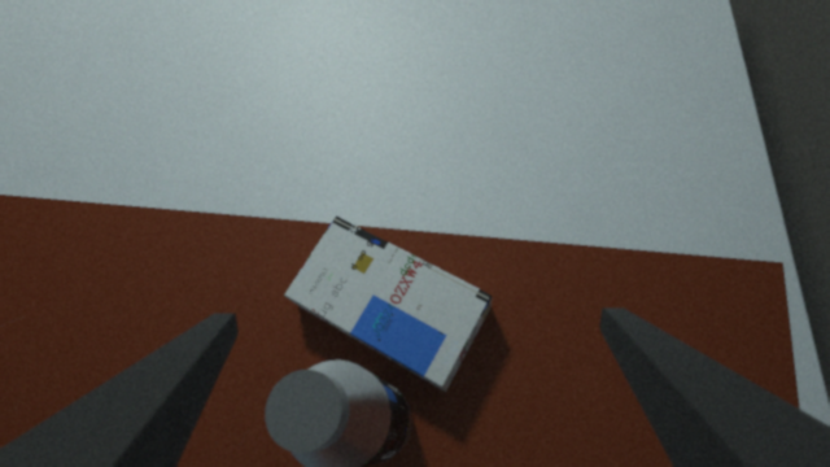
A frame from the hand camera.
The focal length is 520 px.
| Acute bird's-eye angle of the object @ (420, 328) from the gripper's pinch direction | 31° |
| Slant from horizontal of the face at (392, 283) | 0° |
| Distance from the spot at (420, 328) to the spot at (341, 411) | 0.13 meters |
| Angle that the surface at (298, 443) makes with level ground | 0° |
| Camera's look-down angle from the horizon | 68° |
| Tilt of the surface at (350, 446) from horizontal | 68° |
